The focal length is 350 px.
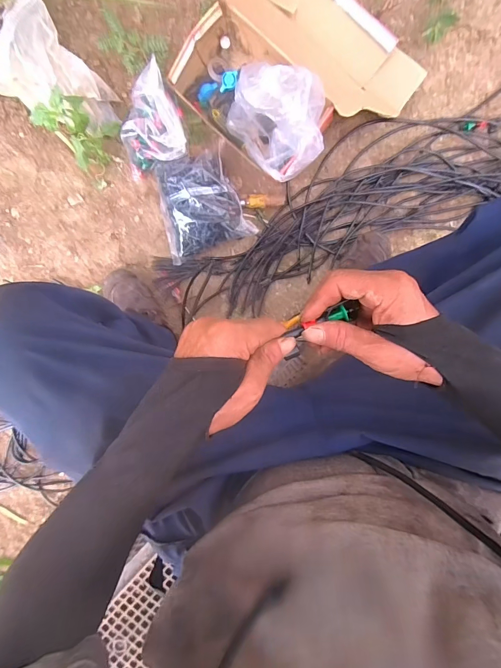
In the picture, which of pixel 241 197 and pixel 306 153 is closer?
pixel 306 153

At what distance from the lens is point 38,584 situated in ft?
0.783

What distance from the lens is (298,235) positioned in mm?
741

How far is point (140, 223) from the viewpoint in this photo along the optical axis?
0.777 meters

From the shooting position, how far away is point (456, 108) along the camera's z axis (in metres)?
0.737

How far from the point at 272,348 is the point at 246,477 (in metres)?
0.175

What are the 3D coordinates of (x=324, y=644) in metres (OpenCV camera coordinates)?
(0.044, 0.184, 0.205)

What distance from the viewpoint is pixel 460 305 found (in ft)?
1.214

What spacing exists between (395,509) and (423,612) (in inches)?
3.93

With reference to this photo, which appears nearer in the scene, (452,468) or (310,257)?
(452,468)

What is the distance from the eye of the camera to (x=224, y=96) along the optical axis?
0.720 m

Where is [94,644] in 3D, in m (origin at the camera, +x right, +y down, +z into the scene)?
(-0.111, 0.222, 0.247)

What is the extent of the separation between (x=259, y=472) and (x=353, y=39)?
0.823 meters

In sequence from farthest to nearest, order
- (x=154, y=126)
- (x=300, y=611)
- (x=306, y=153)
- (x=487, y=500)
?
(x=154, y=126), (x=306, y=153), (x=487, y=500), (x=300, y=611)

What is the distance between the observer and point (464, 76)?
72.4 cm

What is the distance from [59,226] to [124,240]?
145mm

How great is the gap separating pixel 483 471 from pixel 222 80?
31.48 inches

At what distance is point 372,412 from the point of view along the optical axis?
0.378 m

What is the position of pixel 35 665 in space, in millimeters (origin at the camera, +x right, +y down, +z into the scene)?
(-141, 216, 226)

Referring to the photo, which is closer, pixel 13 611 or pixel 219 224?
pixel 13 611

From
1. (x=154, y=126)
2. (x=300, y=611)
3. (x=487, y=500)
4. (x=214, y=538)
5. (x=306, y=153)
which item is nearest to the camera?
(x=300, y=611)

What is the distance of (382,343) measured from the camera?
255 mm

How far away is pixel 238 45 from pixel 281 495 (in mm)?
826
